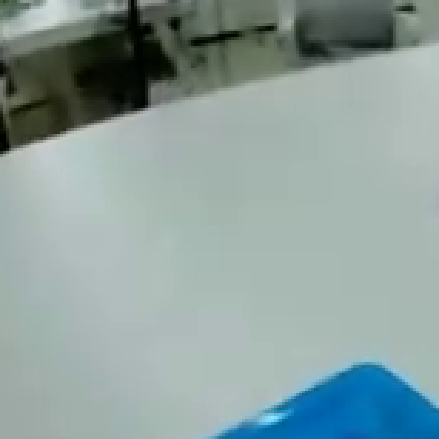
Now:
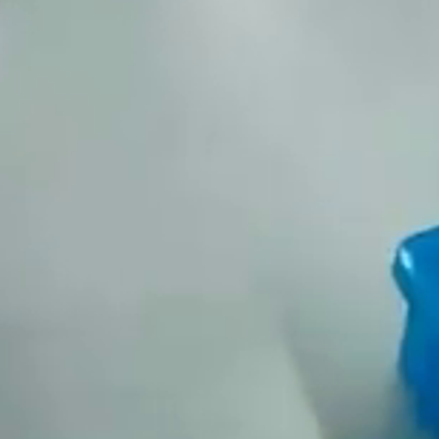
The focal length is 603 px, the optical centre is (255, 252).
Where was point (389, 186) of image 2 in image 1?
[173, 409]
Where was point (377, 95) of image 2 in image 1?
[164, 331]
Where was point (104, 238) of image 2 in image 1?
out of view
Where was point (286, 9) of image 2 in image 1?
[94, 259]
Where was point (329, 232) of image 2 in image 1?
out of view
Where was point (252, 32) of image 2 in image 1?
[66, 287]
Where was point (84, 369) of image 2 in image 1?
out of view
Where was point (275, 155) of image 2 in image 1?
[86, 397]
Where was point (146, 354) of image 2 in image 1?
out of view
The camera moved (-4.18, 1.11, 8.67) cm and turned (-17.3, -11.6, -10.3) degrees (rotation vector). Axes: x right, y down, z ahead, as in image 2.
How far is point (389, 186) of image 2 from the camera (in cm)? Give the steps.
Match in image 1: (173, 409)
Lens distortion: too large to triangulate
Depth ≈ 25.5 cm
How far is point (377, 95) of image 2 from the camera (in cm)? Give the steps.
Match in image 1: (164, 331)
Lens distortion: too large to triangulate
Depth ≈ 30.4 cm
